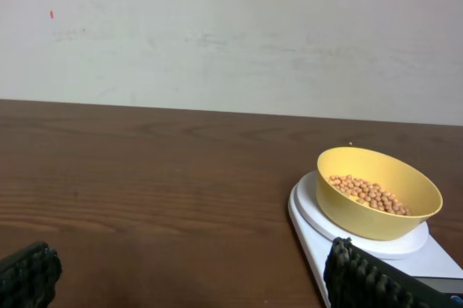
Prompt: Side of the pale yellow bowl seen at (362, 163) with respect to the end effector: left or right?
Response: That's right.

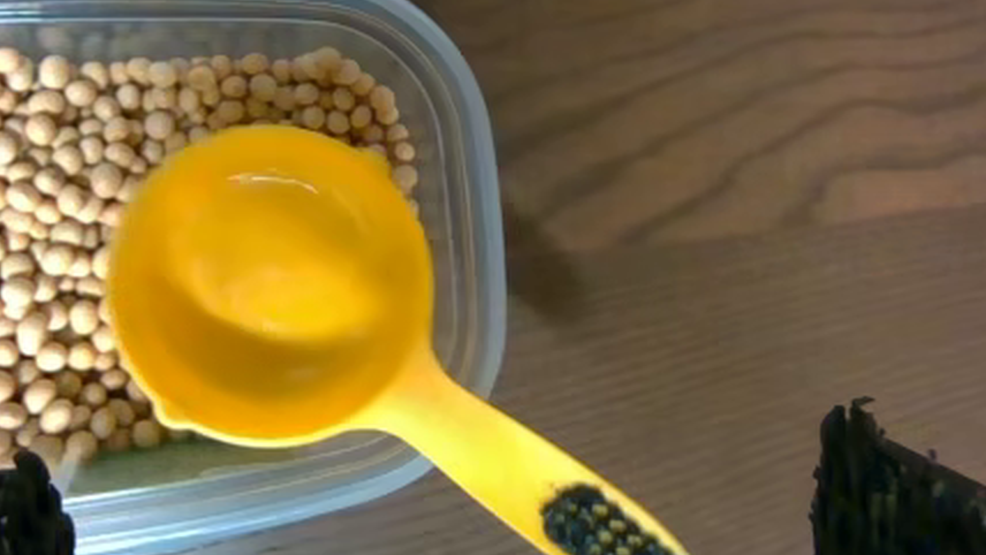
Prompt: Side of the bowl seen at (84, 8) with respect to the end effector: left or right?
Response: That's left.

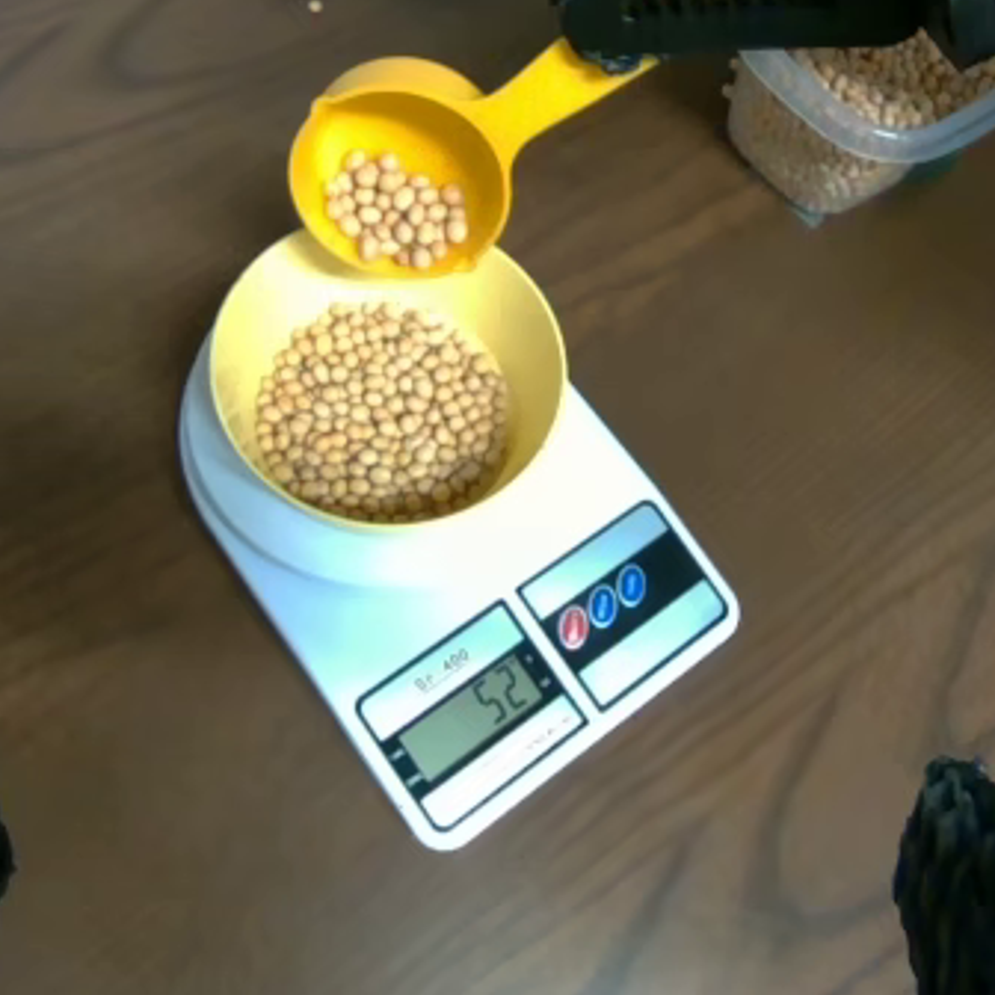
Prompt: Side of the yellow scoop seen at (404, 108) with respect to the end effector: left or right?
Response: That's left.

